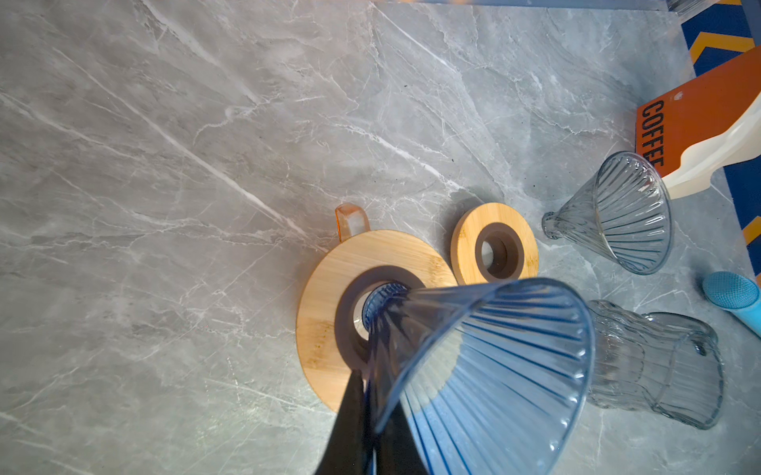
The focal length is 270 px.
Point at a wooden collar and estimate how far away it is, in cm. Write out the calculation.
Location: (329, 288)
Endpoints: (301, 366), (417, 237)
Size in pixels = √((417 − 301)² + (366 − 237)²) = 173 px
Actual size ≈ 9.1 cm
Distance from the camera = focal length × actual size ÷ size in pixels = 270 × 9.1 ÷ 173 = 14.2 cm
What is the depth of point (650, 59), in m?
0.43
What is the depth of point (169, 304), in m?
0.20
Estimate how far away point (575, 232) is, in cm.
27.6
